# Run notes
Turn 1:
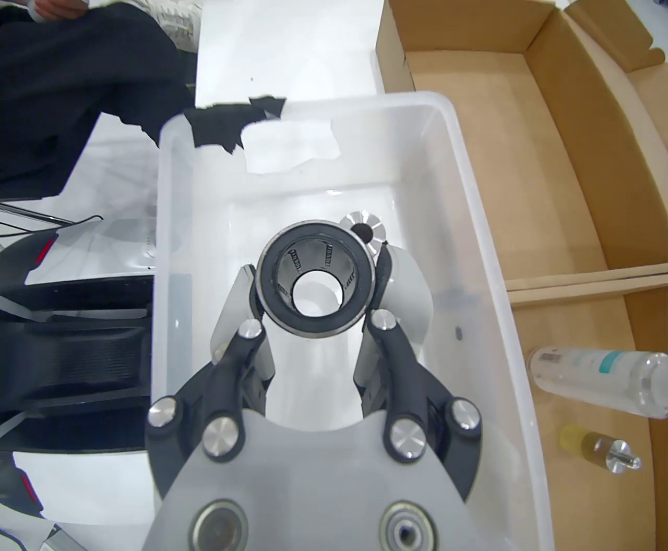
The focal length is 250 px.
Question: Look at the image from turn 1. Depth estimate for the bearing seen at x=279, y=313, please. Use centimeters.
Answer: About 10.2 centimetres.

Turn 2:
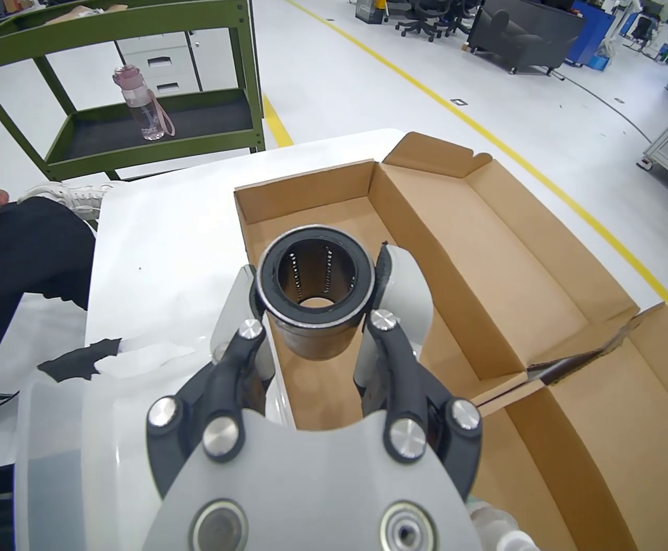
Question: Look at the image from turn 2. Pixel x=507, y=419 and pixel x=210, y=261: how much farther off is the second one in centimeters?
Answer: About 10.5 centimetres.

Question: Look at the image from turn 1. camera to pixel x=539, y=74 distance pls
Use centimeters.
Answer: About 28.3 centimetres.

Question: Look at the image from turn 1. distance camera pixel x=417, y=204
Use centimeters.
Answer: About 21.8 centimetres.

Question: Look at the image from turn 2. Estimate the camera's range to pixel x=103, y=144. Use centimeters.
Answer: About 78.6 centimetres.

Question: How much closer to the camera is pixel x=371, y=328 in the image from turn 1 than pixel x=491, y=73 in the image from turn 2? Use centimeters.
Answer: 217.4 centimetres.

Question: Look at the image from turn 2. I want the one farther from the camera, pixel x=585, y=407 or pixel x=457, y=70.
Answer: Pixel x=457, y=70.

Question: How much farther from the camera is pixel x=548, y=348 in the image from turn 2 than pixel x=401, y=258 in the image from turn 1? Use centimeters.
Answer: 12.5 centimetres.

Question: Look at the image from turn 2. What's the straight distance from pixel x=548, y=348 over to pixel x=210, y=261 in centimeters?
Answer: About 41.4 centimetres.

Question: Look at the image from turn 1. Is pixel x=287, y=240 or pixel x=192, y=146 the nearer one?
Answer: Pixel x=287, y=240.

